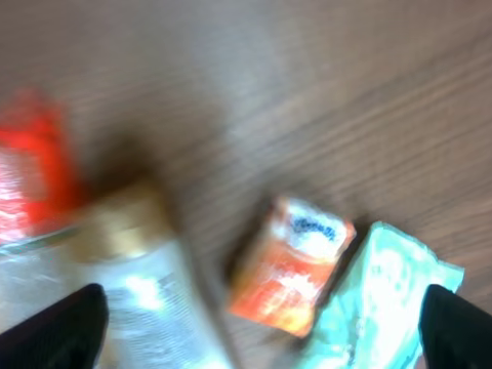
[request] If the jaws kept going straight ahead, would they pass within 2.1 cm of the packet located at (x=301, y=242)? Reply YES or NO.
[reply] NO.
[request] From the camera, how far is the packet located at (x=301, y=242)?
[reply] 17.7 cm.
